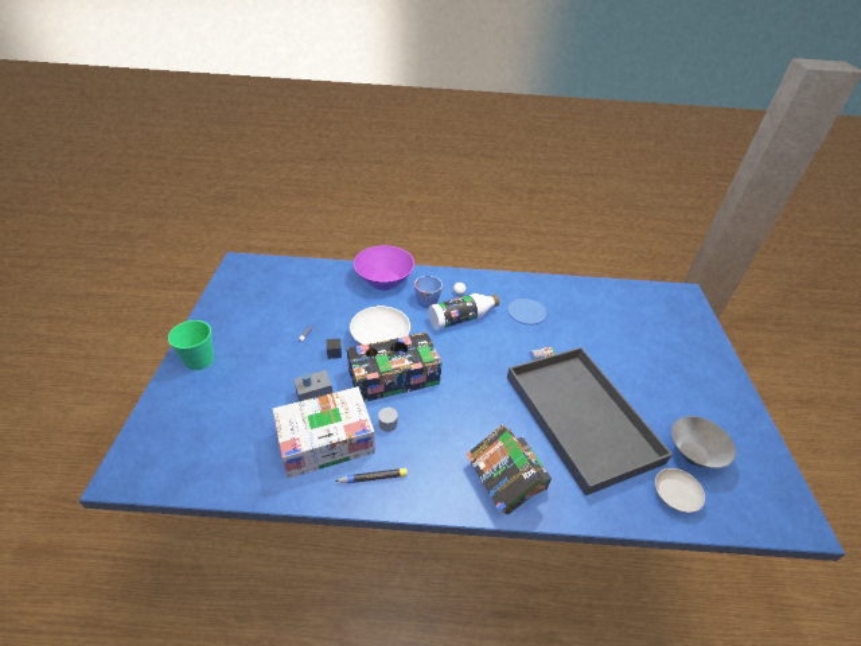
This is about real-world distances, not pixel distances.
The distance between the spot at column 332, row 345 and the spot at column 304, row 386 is 13.6 centimeters.
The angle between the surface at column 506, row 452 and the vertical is 51 degrees.
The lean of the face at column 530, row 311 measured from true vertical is 90 degrees.
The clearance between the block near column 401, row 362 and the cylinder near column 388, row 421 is 4.8 centimeters.
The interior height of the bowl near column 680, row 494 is 1.7 centimeters.
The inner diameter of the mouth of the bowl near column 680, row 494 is 8.4 centimeters.
